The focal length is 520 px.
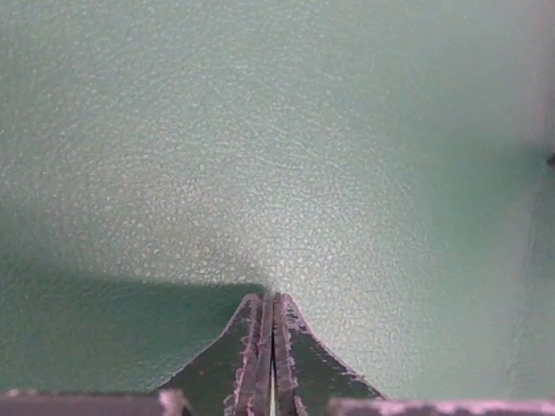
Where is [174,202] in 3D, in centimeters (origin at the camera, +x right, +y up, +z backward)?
(-2.7, 0.1, -13.6)

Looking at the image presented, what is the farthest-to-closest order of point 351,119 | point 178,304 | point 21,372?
point 351,119, point 178,304, point 21,372

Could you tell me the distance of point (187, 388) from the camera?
79mm

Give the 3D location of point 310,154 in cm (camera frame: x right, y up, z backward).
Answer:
(1.0, 1.6, -15.8)

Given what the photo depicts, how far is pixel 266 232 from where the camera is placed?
151 mm

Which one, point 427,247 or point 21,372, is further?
point 427,247

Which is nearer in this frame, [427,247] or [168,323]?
[168,323]

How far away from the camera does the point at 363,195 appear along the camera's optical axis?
0.552ft

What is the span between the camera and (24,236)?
0.117 m

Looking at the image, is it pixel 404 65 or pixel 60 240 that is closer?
pixel 60 240

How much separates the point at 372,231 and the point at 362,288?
0.019 metres

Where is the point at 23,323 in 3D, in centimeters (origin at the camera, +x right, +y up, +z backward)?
(-5.8, -2.7, -11.6)

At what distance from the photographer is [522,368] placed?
209 millimetres

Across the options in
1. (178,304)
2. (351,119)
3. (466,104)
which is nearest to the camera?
(178,304)

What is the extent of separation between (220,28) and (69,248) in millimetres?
70

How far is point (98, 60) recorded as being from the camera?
4.97 inches

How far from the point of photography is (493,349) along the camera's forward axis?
0.200 m

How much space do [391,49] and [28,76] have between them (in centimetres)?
11.1

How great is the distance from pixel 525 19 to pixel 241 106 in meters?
0.133

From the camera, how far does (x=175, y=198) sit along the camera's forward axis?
5.37 inches

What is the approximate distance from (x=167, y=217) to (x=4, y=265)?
4.0 centimetres

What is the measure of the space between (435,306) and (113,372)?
11.4cm

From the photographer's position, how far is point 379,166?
17.2cm
